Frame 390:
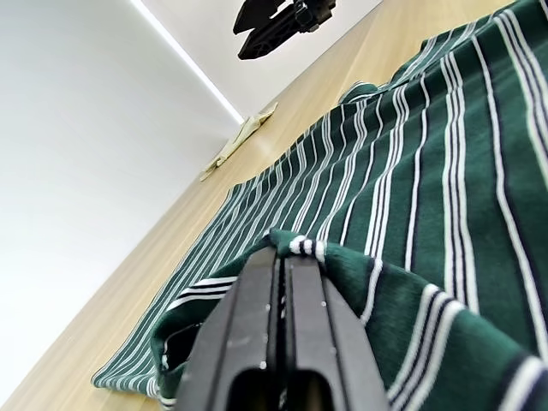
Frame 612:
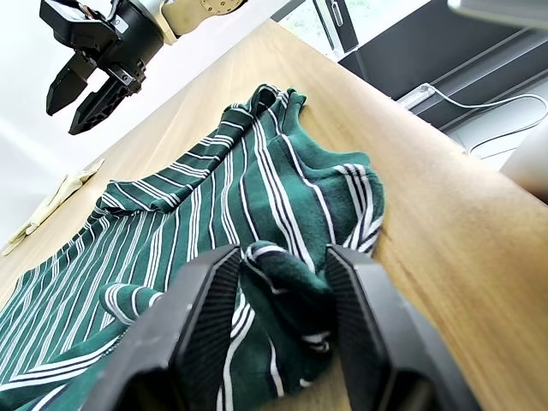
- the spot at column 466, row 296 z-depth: 8.0 centimetres
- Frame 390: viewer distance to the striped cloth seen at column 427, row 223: 11.7 centimetres
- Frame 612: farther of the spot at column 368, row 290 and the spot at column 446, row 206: the spot at column 446, row 206
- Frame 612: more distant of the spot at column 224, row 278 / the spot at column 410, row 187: the spot at column 410, row 187
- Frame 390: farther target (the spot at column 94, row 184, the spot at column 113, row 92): the spot at column 113, row 92
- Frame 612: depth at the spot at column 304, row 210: 12.9 centimetres
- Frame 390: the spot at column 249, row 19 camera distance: 27.8 centimetres
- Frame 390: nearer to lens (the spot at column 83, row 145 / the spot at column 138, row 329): the spot at column 138, row 329
